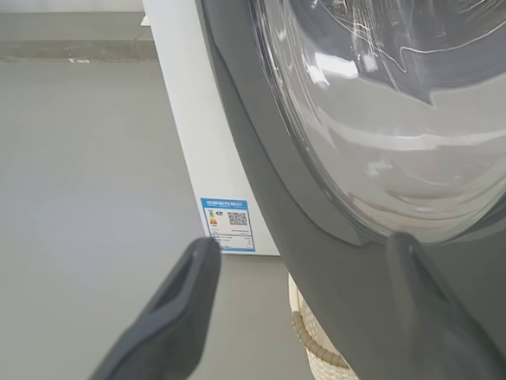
1. How wide is the small blue label at (229, 222), so I know how far to open the claw?
About 0.064 metres.
2. Checking: how far is the small blue label at (229, 222) from my camera right now?
About 0.607 metres.
